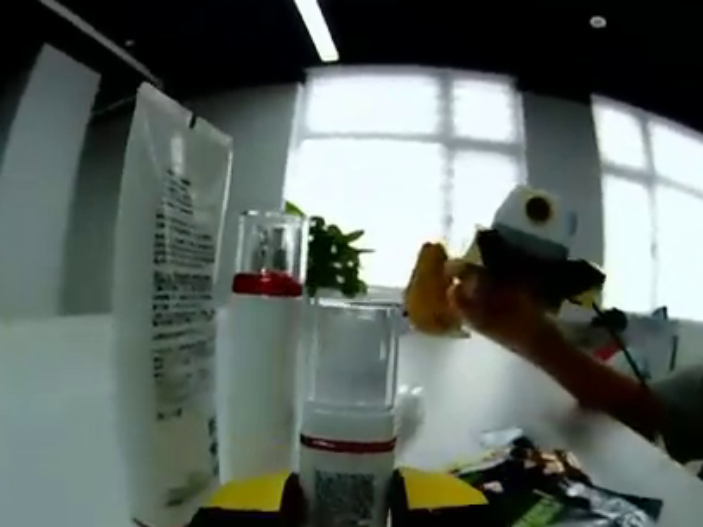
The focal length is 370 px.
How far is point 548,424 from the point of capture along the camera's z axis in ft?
1.063

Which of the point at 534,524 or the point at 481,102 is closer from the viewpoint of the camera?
the point at 534,524

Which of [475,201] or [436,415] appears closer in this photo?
[436,415]

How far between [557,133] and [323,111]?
1.829 metres

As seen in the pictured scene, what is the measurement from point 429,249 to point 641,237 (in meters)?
2.074

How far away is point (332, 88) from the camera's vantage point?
9.015ft

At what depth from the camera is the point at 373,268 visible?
2.546 m

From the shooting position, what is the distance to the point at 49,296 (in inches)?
80.13

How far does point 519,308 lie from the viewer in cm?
32.4

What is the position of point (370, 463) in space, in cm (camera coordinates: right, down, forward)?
(0.6, 5.5, 9.0)

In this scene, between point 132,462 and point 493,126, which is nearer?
point 132,462

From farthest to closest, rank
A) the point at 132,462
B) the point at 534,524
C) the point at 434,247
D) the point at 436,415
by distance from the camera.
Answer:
the point at 434,247
the point at 436,415
the point at 534,524
the point at 132,462

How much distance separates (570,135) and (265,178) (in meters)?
2.390

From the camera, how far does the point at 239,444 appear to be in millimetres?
192

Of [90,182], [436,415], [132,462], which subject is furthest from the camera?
[90,182]

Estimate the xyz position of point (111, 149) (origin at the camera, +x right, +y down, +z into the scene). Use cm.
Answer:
(-227.9, -117.6, 287.1)

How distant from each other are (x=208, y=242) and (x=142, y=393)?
0.059 m

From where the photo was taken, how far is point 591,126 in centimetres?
234.1

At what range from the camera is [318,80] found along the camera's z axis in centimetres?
277.6

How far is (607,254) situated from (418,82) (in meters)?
1.931

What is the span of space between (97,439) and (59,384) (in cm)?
15.7

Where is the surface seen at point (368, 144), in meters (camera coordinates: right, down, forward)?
(0.134, -0.895, 2.651)

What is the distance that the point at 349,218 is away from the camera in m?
2.615
